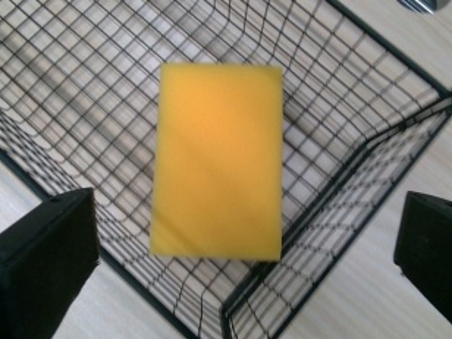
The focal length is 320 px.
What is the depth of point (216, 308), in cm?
19.2
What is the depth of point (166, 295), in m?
0.19
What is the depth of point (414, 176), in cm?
20.9
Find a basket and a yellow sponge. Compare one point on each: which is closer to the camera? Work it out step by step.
Basket: at (40, 69), depth ≈ 21.3 cm
Yellow sponge: at (217, 172), depth ≈ 16.9 cm
Compare the depths: 16.9 < 21.3
Closer to the camera: yellow sponge
